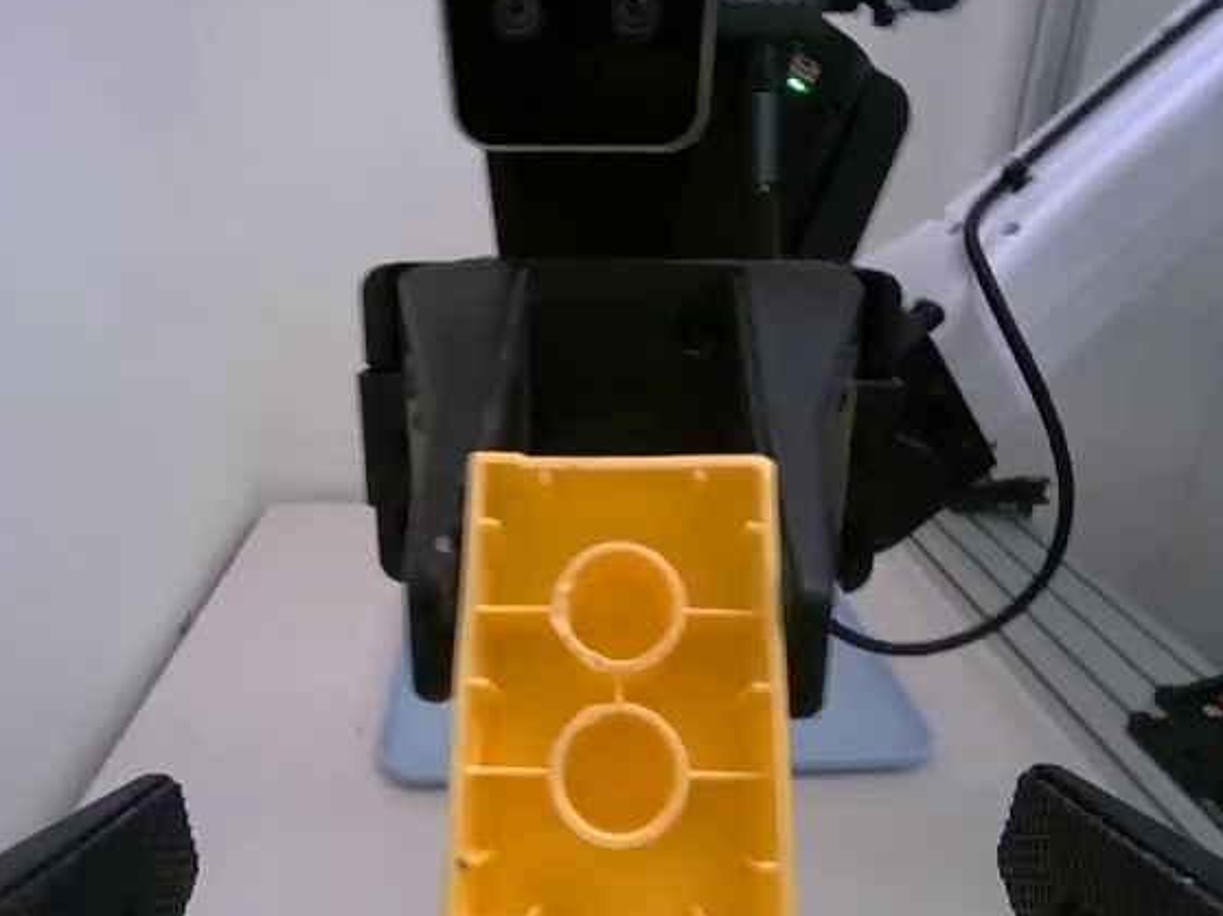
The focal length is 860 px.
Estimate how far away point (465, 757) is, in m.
0.081
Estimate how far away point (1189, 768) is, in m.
0.534
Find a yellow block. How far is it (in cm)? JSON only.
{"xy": [623, 761], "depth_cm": 8.2}
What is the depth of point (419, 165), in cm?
83.3
